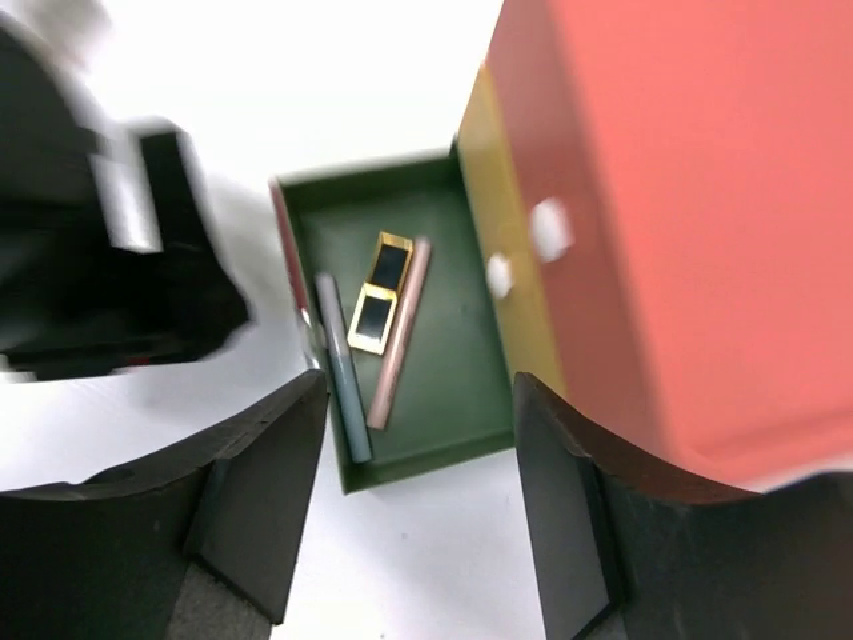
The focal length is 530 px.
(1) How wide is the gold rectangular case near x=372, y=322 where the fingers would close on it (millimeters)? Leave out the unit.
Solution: 24
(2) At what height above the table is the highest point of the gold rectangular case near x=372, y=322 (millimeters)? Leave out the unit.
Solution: 22
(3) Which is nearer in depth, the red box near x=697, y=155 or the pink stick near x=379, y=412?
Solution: red box
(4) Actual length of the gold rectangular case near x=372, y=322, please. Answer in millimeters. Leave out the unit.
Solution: 79
